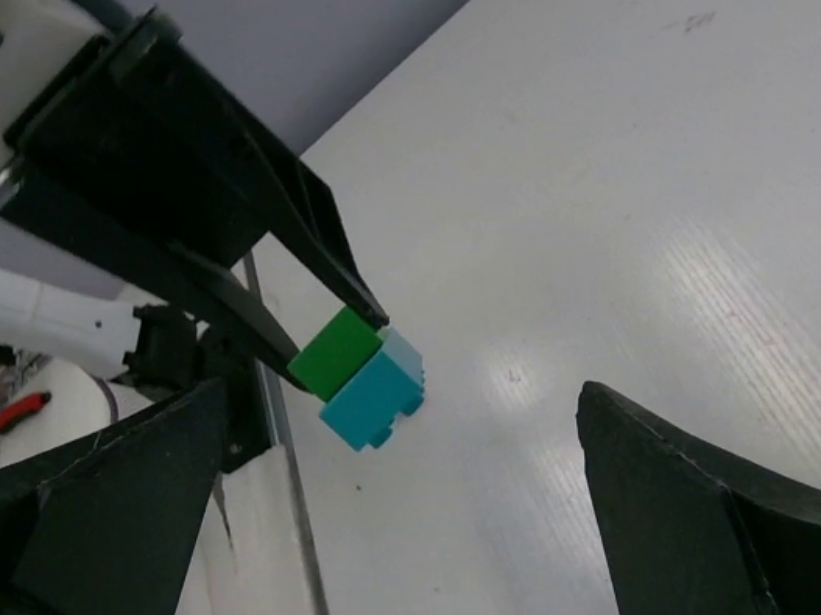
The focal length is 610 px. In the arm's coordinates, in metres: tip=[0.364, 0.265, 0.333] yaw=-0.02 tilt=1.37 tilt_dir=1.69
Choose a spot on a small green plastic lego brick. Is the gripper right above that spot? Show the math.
Small green plastic lego brick: at (345, 344)
Spot straight below the gripper: (692, 530)
Offset right in the image ≈ -0.052 m
Offset up in the image ≈ 0.039 m
Image right, in the arm's axes = (cos(yaw), sin(yaw)) = (cos(-0.02), sin(-0.02)) = (1.000, -0.020)
Image up, in the arm's axes = (-sin(yaw), cos(yaw)) = (0.020, 1.000)
Move = offset right × image right + offset up × image up = -0.052 × (1.000, -0.020) + 0.039 × (0.020, 1.000) = (-0.051, 0.040) m
Target = tip + move = (0.364, 0.265) + (-0.051, 0.040) = (0.313, 0.305) m
Distance to move = √((-0.051)² + 0.040²) = 0.065 m
Lined up (within 0.02 m)? 0.065 ≥ 0.02, so no
